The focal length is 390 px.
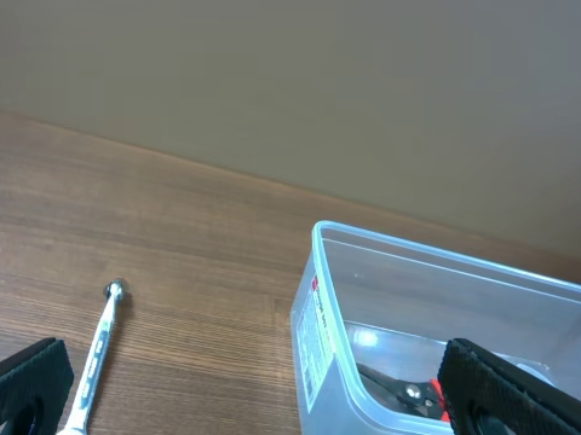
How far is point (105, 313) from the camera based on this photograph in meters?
0.28

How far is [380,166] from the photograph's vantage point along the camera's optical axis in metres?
0.63

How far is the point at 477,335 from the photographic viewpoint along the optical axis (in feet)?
1.35

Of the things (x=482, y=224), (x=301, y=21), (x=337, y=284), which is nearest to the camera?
(x=337, y=284)

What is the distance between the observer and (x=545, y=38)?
1.807 ft

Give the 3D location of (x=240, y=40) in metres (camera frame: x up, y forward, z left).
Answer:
(0.236, 0.518, 0.067)

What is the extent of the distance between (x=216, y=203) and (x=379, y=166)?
27.3 centimetres

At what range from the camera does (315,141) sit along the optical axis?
1.969 ft

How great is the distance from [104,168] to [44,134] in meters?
0.12

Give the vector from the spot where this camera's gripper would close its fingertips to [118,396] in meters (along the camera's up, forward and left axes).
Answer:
(-0.084, 0.152, 0.104)

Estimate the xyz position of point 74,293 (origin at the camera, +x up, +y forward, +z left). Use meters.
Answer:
(-0.062, 0.306, 0.176)

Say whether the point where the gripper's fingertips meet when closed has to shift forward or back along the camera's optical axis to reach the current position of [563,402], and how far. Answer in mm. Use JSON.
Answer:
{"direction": "back", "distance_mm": 29}

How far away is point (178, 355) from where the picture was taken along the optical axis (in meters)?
0.29

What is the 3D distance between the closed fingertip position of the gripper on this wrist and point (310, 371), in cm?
19.5

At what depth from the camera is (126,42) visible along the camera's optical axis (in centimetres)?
50.6

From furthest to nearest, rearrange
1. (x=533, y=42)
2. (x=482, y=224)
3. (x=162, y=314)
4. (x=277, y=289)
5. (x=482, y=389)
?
(x=482, y=224) > (x=533, y=42) > (x=277, y=289) > (x=162, y=314) > (x=482, y=389)

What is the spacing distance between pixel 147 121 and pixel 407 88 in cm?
37.7

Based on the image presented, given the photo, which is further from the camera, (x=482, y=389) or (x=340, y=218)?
(x=340, y=218)

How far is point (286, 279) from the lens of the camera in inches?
16.49

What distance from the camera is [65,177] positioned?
1.463 feet

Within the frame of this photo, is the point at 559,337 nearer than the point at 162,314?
No

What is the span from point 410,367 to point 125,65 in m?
0.51

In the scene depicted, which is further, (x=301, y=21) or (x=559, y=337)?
(x=301, y=21)

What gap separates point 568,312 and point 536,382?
0.41 meters

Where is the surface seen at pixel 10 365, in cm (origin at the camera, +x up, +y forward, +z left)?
(-2.9, 7.1, 5.4)

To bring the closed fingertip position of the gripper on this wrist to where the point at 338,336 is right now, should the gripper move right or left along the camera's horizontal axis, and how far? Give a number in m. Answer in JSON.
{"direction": "right", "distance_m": 0.036}

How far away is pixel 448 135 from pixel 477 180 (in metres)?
0.10
